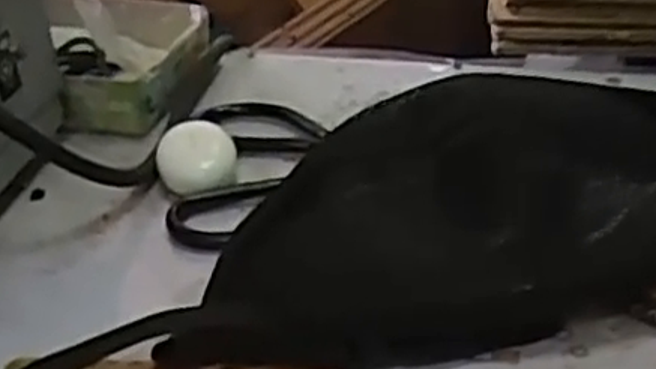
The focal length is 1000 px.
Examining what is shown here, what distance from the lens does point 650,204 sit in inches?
18.93

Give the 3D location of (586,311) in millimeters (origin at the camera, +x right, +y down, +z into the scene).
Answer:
(121, 59, 470)

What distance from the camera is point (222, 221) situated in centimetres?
56.7

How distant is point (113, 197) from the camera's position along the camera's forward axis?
0.602 m

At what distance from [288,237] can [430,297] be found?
0.072 meters

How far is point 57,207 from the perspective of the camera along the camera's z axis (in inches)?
23.65

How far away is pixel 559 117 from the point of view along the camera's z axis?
0.513m

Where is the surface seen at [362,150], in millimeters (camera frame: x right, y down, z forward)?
(17, -16, 487)

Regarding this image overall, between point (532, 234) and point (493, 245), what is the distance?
20 millimetres

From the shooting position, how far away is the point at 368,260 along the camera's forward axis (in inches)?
18.28

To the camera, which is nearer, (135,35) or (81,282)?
(81,282)

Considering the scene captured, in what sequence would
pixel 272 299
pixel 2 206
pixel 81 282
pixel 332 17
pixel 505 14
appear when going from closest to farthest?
pixel 272 299 → pixel 81 282 → pixel 2 206 → pixel 505 14 → pixel 332 17

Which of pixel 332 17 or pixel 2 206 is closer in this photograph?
pixel 2 206

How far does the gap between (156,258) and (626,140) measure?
0.259 meters

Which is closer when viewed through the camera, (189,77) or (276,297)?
(276,297)

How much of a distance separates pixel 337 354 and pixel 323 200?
0.073m

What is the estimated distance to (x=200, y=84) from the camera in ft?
2.341

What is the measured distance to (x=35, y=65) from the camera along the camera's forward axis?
2.018 feet

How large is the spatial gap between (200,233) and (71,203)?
9.6 cm

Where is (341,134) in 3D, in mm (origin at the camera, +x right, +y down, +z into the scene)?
(7, -25, 496)

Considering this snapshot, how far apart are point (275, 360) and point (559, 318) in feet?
0.436

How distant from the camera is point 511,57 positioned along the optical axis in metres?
0.692

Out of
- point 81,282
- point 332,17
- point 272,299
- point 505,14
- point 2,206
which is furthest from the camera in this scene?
point 332,17
